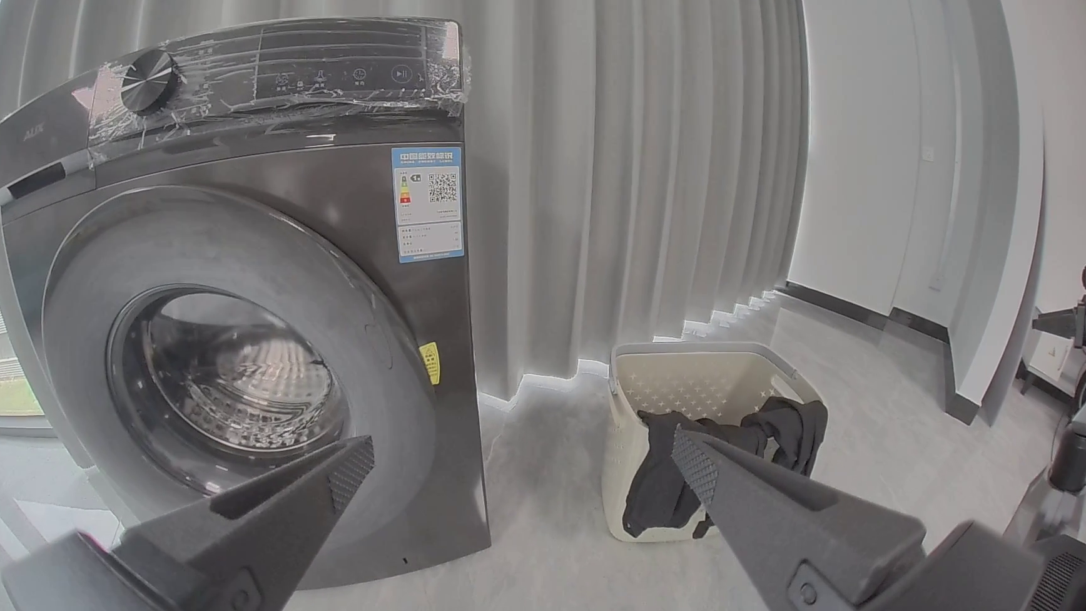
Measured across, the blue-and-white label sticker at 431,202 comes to 6.6 centimeters.
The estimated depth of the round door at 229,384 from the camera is 34.6 centimeters.
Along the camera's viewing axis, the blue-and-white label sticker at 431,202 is 30.3 centimeters out.
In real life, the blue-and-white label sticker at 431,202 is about 11.0 centimeters long.
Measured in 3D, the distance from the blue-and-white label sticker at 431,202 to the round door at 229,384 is 38.8 centimeters.
